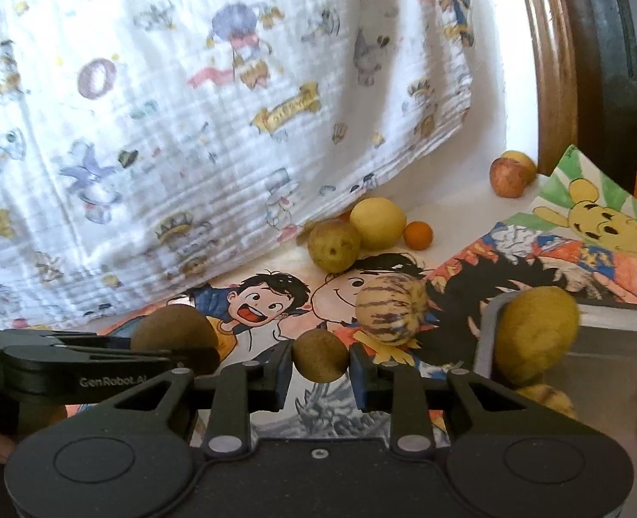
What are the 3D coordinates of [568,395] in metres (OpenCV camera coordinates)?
(0.163, 0.087, 0.148)

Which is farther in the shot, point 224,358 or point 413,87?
point 413,87

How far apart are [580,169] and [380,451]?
0.55m

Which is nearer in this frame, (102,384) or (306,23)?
(102,384)

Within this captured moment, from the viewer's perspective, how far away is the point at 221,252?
11.62 inches

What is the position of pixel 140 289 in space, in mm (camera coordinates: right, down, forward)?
(-166, 27, 267)

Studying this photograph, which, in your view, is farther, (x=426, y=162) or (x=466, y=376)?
(x=426, y=162)

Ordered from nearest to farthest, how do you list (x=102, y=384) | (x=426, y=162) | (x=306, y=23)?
(x=102, y=384)
(x=306, y=23)
(x=426, y=162)

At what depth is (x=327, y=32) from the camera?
9.81 inches

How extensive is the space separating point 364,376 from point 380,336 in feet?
0.35

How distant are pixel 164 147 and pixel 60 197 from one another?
102 mm

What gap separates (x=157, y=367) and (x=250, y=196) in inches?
7.39

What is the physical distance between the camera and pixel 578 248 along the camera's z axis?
25.7 cm

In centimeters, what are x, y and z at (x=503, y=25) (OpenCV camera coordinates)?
(31.5, -40.7, 37.2)

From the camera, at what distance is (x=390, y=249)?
347mm

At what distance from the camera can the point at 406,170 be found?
0.40 meters

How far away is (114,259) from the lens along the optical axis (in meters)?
0.24

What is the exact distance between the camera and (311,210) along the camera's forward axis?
33.3 centimetres

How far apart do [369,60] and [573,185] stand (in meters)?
0.36

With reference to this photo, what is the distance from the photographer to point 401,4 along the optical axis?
285mm

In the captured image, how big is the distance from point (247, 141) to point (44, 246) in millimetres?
208

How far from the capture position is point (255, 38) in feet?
0.74

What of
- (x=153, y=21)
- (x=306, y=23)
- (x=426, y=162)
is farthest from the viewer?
(x=426, y=162)
